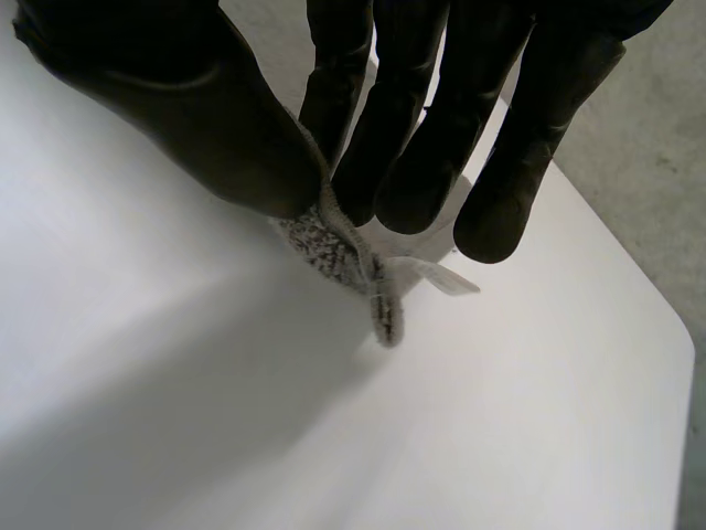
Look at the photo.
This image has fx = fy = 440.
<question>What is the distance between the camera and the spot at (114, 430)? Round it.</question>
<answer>0.19 metres</answer>
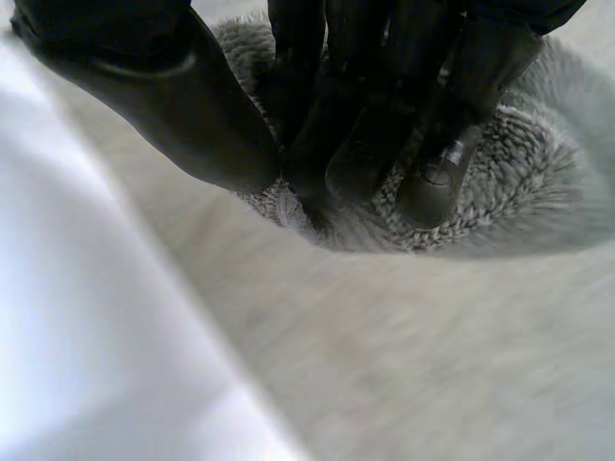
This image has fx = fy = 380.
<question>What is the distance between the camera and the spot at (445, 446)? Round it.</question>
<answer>0.53 metres</answer>
